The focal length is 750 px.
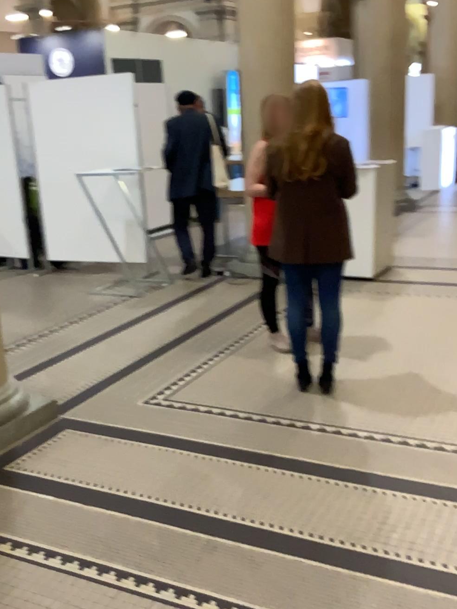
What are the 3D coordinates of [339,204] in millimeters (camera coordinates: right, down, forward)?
(573, -515, 3927)

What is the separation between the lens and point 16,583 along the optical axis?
254 cm

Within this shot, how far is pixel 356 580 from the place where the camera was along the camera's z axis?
250 centimetres

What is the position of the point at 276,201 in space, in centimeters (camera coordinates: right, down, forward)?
(25, -55, 401)

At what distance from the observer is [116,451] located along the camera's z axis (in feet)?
11.6

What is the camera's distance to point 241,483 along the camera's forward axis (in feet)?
10.5

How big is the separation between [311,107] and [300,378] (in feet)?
4.89

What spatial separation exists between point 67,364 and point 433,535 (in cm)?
271

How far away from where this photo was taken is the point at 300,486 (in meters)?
3.16

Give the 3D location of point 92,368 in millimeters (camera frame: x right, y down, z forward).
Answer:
(-863, 404, 4691)

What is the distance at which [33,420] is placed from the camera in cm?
385

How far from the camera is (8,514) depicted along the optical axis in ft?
9.84

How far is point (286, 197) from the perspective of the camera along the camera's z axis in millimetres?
3932

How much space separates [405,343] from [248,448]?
1750 mm

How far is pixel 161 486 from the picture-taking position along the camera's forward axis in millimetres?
3197
